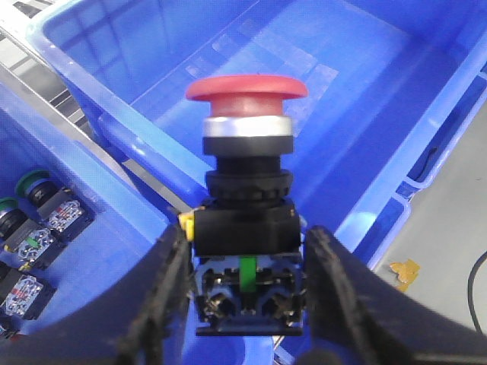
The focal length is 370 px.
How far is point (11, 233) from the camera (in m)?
0.37
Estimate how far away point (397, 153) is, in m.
0.30
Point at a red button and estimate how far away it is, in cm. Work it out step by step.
Pixel: (247, 89)
Edge pixels: (186, 95), (307, 95)
Span in the image = 307 - 186 = 121 px
Real span ≈ 3.7 cm
Depth = focal length · real span / span in the image = 370 · 3.7 / 121 = 11.3 cm
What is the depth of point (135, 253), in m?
0.39
